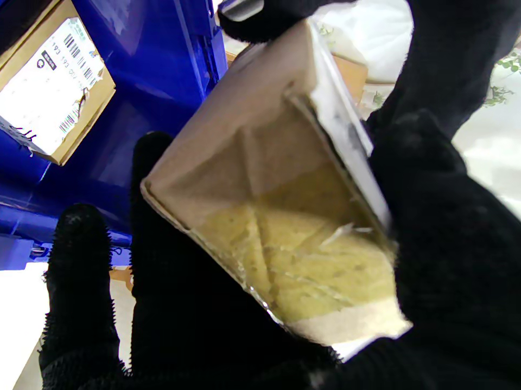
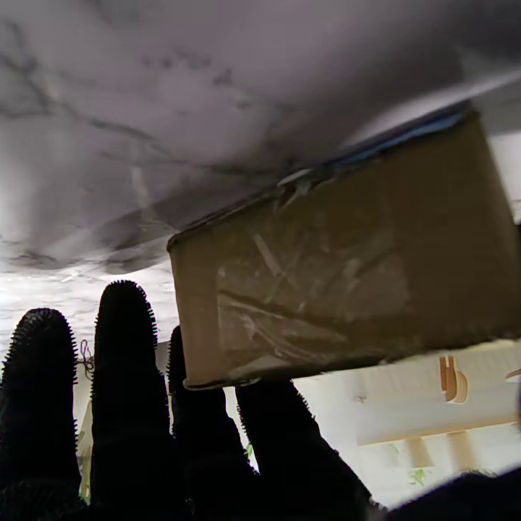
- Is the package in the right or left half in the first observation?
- left
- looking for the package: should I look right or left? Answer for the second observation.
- right
